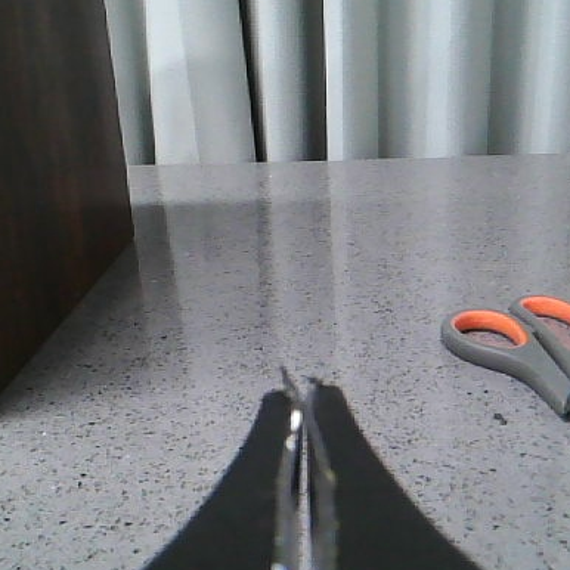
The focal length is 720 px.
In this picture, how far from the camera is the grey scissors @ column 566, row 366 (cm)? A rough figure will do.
32
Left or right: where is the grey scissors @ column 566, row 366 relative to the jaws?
right
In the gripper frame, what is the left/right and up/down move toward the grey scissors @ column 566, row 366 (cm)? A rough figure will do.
right: 12; down: 9
